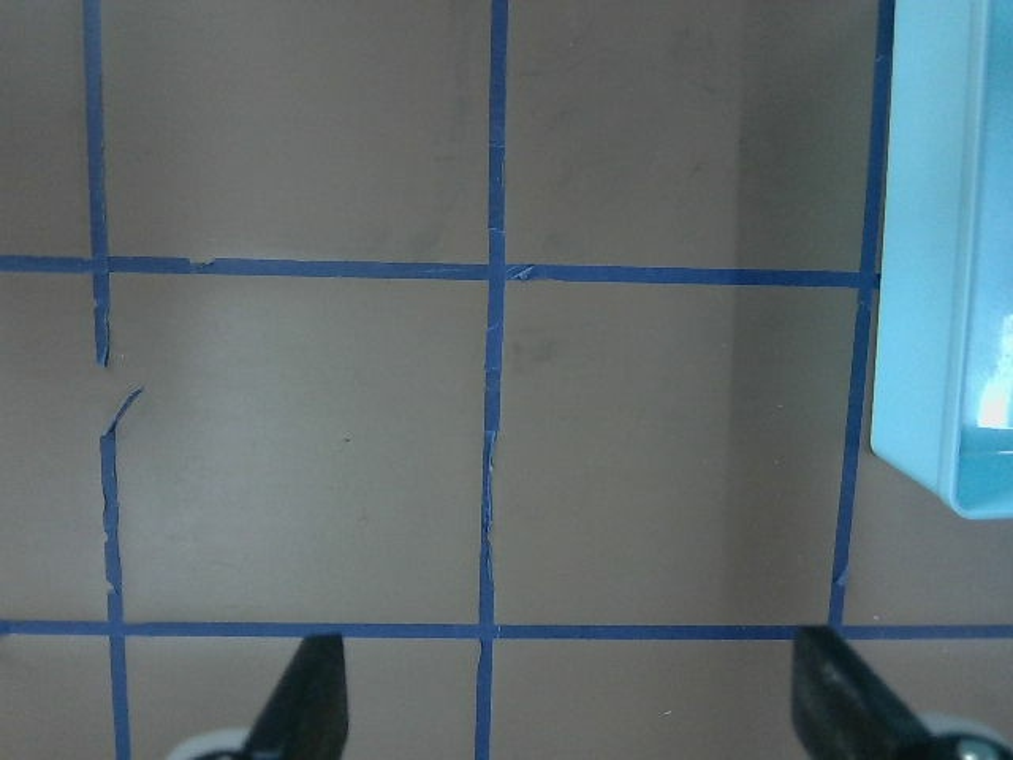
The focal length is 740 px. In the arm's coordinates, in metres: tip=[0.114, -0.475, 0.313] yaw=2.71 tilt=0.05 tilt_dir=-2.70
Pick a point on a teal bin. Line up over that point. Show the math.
Teal bin: at (944, 339)
Where the gripper would land: (513, 435)
Offset right in the picture: about 0.236 m
Offset up in the picture: about 0.057 m
Picture right, in the arm's axes = (cos(yaw), sin(yaw)) = (cos(2.71), sin(2.71)) = (-0.908, 0.418)
Picture up, in the arm's axes = (-sin(yaw), cos(yaw)) = (-0.418, -0.908)
Move = offset right * picture right + offset up * picture up = 0.236 * (-0.908, 0.418) + 0.057 * (-0.418, -0.908) = (-0.238, 0.047) m
New position = tip + move = (0.114, -0.475) + (-0.238, 0.047) = (-0.124, -0.428) m
Length of the move = sqrt((-0.238)^2 + 0.047^2) = 0.243 m
Already lined up (within 0.02 m)? 0.243 >= 0.02, so no
